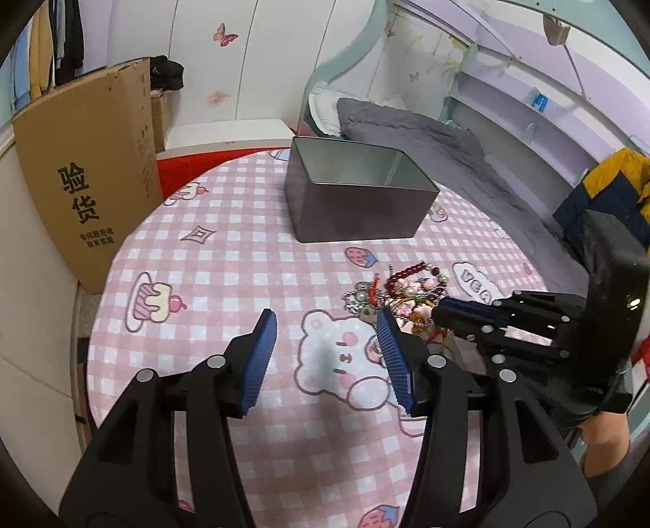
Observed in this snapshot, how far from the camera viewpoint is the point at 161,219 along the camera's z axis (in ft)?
0.70

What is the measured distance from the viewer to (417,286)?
0.734 feet

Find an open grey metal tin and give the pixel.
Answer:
(358,203)

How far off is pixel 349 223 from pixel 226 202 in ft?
0.43

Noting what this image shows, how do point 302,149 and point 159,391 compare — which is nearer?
point 159,391

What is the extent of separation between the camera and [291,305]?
190mm

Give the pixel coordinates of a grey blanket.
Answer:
[427, 134]

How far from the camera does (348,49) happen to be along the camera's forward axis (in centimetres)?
107.1

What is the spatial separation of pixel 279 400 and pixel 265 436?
0.03m

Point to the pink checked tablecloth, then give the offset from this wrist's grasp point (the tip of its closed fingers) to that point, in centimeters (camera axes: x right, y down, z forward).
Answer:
(228, 260), offset (-8.3, -2.7, 7.2)

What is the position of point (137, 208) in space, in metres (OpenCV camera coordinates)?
(-0.590, -0.134, 0.616)

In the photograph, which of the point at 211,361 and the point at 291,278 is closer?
the point at 211,361

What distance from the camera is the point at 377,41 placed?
105.6 centimetres

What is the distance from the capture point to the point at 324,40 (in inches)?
39.39

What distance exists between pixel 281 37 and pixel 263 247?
1.29 m

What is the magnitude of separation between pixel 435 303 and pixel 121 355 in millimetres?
264

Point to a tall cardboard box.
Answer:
[89, 183]

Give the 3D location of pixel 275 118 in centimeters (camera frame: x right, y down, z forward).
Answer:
(-29.5, -76.3, 128.6)

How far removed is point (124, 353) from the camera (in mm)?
124

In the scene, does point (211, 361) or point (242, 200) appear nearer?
point (211, 361)

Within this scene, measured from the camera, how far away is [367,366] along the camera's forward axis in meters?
0.17
